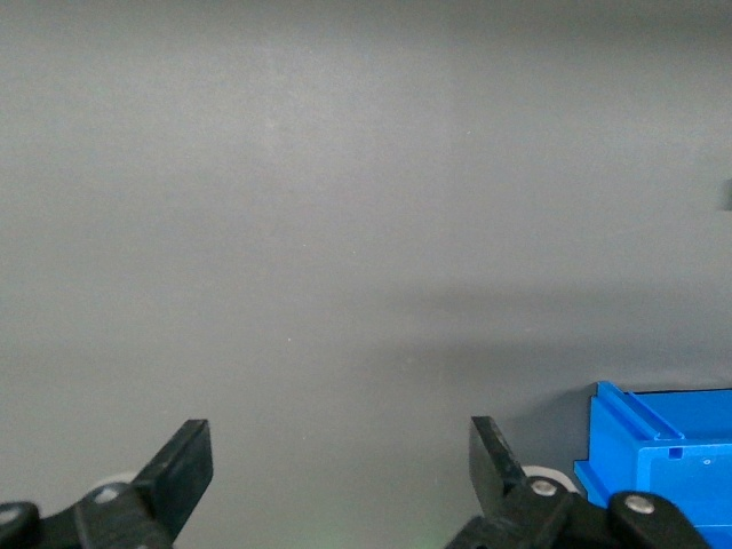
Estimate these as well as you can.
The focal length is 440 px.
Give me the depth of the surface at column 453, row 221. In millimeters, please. The camera is 537 millimeters from the surface at column 453, row 221.
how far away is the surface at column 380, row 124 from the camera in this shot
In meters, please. Looks like 0.516 meters.
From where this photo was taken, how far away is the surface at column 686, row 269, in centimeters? Somewhere near 54.4 centimeters.
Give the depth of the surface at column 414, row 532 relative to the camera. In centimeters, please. Maybe 62.6 centimeters.
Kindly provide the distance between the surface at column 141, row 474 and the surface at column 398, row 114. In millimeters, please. Roughly 474 millimeters.
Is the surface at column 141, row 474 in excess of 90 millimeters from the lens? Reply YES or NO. YES
